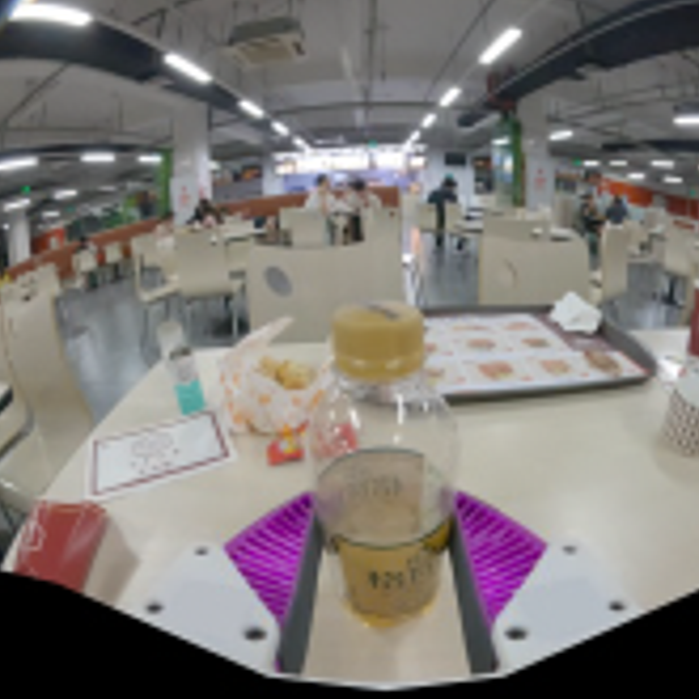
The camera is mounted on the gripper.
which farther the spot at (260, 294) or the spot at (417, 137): the spot at (417, 137)
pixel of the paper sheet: (158, 451)
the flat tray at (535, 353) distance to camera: 46.9 cm
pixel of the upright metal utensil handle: upright metal utensil handle not found
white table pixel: (590, 476)
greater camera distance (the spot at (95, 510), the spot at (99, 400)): the spot at (99, 400)
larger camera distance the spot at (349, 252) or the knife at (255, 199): not visible
